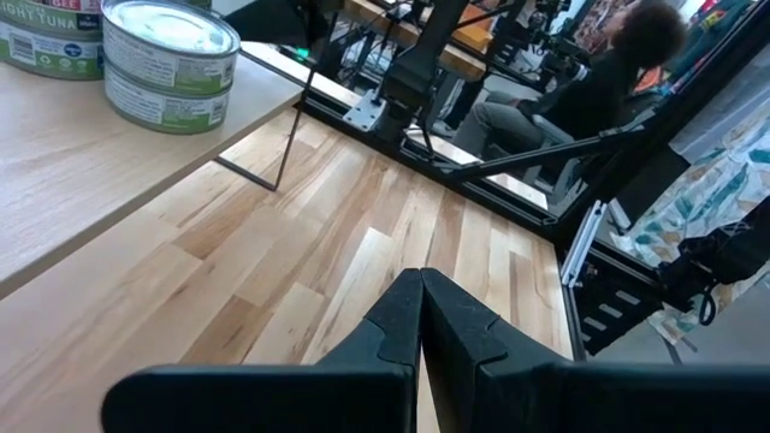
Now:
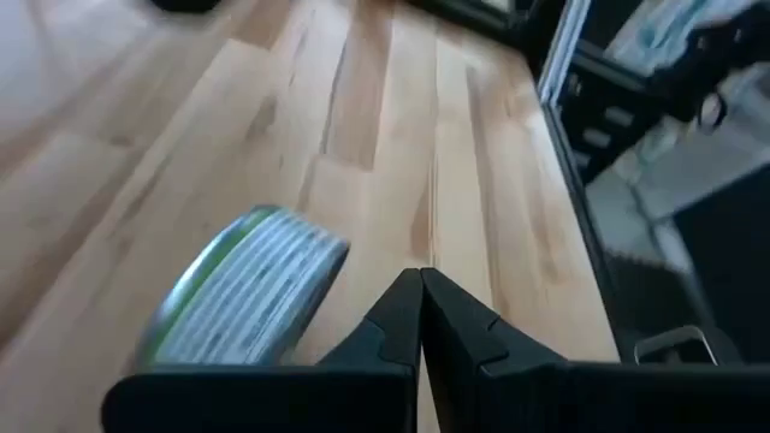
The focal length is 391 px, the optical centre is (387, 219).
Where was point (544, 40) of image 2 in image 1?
[569, 235]
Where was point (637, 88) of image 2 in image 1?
[642, 278]
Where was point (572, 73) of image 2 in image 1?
[588, 263]
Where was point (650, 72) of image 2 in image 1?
[654, 266]
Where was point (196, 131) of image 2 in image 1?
[355, 288]
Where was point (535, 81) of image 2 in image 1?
[560, 265]
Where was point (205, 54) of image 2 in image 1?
[357, 239]
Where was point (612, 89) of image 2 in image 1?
[622, 276]
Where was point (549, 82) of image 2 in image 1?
[569, 268]
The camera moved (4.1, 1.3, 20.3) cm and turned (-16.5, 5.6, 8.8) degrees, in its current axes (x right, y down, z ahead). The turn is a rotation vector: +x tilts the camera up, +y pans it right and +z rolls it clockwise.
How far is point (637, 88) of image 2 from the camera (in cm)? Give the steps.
Match in image 1: (642, 278)
Lens distortion: small
With the camera's turn undone = (642, 278) rotated by (16.5, -5.6, -8.8) degrees = (590, 130)
Shift in x = 590 - 637 = -47 px
Pixels from centre = 590 - 387 = 203 px
Depth = (focal length * move right - pixels from centre * move ahead) / shift = (391 * 4.1 - 203 * 20.3) / (-47) = (1603.1 - 4120.9) / (-47) = -2517.8 / (-47) = 53.6 cm
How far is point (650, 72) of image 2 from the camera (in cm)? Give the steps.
Match in image 1: (654, 266)
Lens distortion: small
With the camera's turn undone = (654, 266) rotated by (16.5, -5.6, -8.8) degrees = (602, 116)
Shift in x = 602 - 650 = -48 px
Pixels from centre = 602 - 387 = 215 px
Depth = (focal length * move right - pixels from centre * move ahead) / shift = (391 * 4.1 - 215 * 20.3) / (-48) = (1603.1 - 4364.5) / (-48) = -2761.4 / (-48) = 57.5 cm
